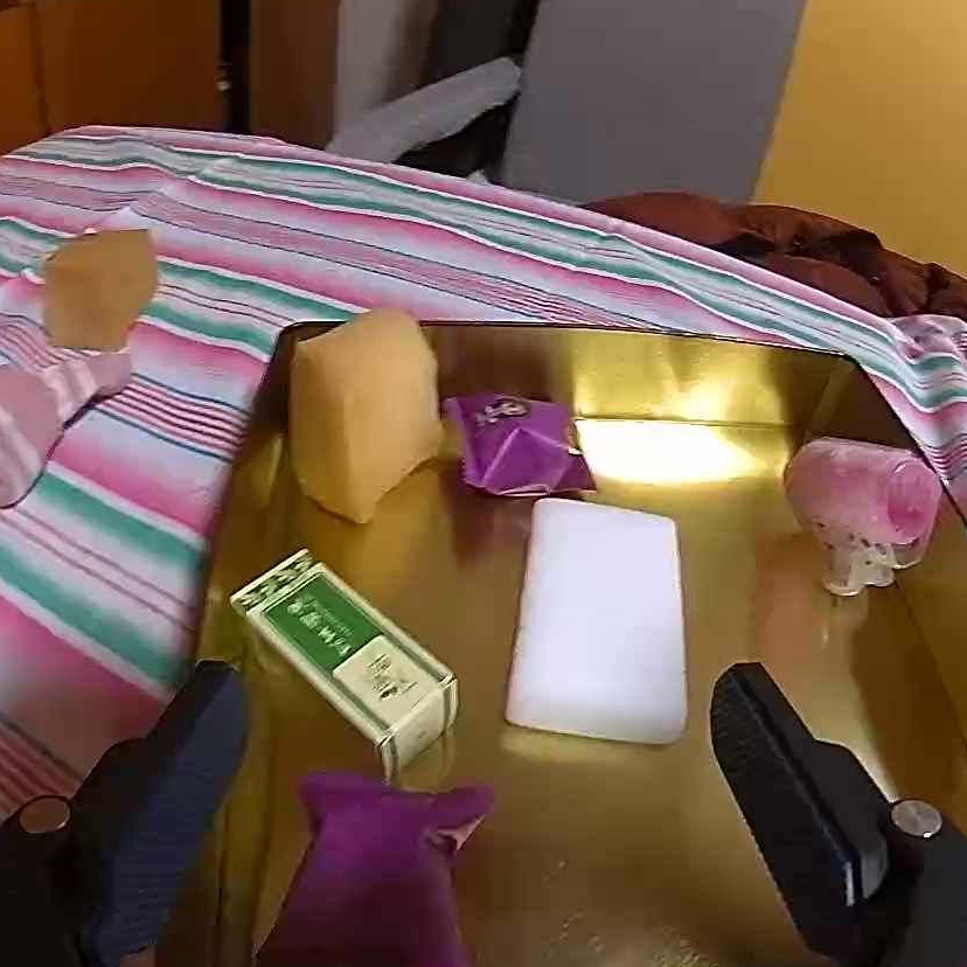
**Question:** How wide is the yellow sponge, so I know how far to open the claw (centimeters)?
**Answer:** 6.0 cm

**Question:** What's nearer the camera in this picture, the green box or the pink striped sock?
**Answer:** The green box

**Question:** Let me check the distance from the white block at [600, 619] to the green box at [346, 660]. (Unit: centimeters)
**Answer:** 8.6 cm

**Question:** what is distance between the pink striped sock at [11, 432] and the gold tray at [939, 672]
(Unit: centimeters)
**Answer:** 39.9 cm

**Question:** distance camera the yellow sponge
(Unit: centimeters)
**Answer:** 26.9 cm

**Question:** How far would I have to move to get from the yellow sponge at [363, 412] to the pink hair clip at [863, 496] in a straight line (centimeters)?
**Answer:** 19.2 cm

